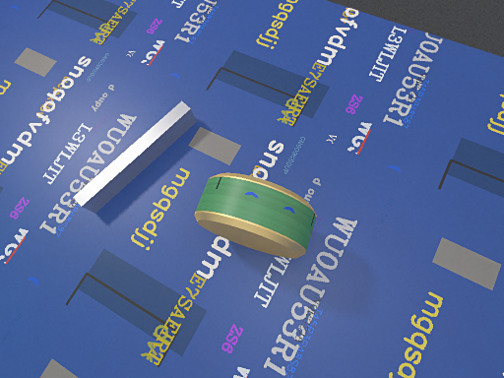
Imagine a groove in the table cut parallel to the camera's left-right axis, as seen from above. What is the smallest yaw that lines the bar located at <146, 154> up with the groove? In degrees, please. 45
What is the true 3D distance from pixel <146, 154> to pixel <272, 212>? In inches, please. 6
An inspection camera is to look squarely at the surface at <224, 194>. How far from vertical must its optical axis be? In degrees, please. 24
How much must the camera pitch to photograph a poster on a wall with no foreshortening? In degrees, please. 70
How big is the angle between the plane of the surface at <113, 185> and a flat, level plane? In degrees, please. 89
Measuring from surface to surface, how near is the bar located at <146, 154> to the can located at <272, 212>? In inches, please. 3
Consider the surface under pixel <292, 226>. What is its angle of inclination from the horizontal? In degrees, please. 45
